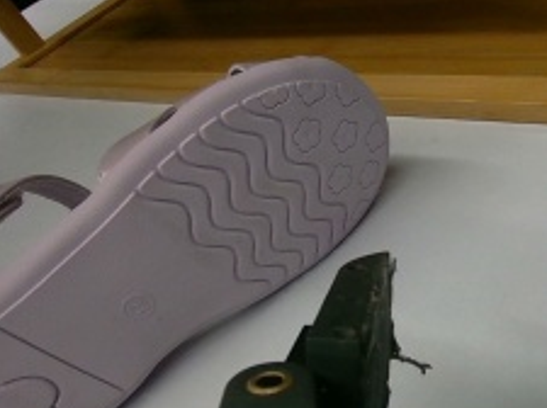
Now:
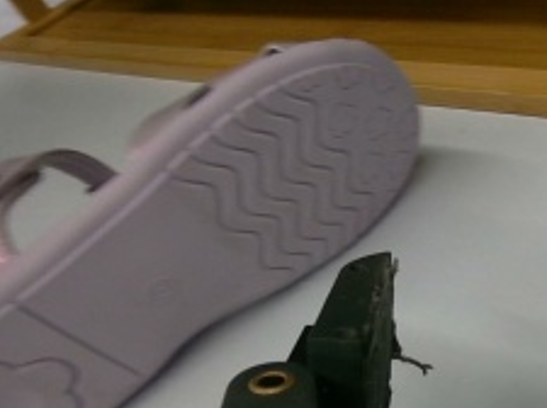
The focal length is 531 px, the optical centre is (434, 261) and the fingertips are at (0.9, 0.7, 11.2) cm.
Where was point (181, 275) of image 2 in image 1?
[155, 291]
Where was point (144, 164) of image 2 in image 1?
[112, 185]
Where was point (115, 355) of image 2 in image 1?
[95, 372]
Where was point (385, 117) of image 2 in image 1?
[351, 130]
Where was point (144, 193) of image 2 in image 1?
[114, 212]
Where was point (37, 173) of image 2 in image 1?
[18, 199]
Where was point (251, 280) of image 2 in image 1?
[227, 293]
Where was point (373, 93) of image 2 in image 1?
[337, 107]
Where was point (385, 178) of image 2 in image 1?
[357, 189]
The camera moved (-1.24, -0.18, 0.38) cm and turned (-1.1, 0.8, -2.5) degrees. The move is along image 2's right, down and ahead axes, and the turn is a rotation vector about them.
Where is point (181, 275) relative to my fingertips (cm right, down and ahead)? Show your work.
Match in image 1: (155, 291)
Lens distortion: small
With the camera's turn undone = (155, 291) rotated by (1.1, -0.8, 2.5) degrees = (145, 269)
Shift in x = 145 - 181 = -36 px
Pixels from centre = 145 - 434 = -289 px
Depth = (focal length × move right - pixels from centre × move ahead) / shift = (531 × (-1.24) - (-289) × 0.38) / (-36) = (-658.44 - (-109.82)) / (-36) = -548.62 / (-36) = 15.2 cm
Right of the camera = (x - centre x) × depth / focal length = (181 - 434) × 15.2 / 531 = -7.2 cm
Down from the camera = (y - centre y) × depth / focal length = (275 - 261) × 15.2 / 531 = 0.4 cm
Offset = (right, down, depth) - fingertips = (-7.2, 0.4, 15.2) - (0.9, 0.7, 11.2) = (-8.1, -0.3, 4.0) cm
Between the fingers? no
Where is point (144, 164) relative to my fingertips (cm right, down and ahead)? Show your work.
Match in image 1: (112, 185)
Lens distortion: small
With the camera's turn undone = (112, 185) rotated by (1.1, -0.8, 2.5) degrees = (105, 160)
Shift in x = 105 - 144 = -39 px
Pixels from centre = 105 - 434 = -329 px
Depth = (focal length × move right - pixels from centre × move ahead) / shift = (531 × (-1.24) - (-329) × 0.38) / (-39) = (-658.44 - (-125.02)) / (-39) = -533.42 / (-39) = 13.7 cm
Right of the camera = (x - centre x) × depth / focal length = (144 - 434) × 13.7 / 531 = -7.5 cm
Down from the camera = (y - centre y) × depth / focal length = (164 - 261) × 13.7 / 531 = -2.5 cm
Offset = (right, down, depth) - fingertips = (-7.5, -2.5, 13.7) - (0.9, 0.7, 11.2) = (-8.4, -3.2, 2.5) cm
Between the fingers? no
